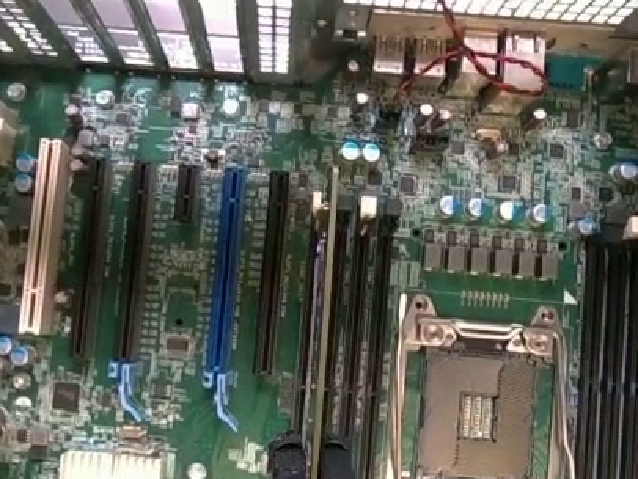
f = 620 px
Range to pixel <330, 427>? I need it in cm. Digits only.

26.6

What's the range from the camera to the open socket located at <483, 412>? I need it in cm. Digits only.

27.3

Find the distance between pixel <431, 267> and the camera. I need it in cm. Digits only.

27.8

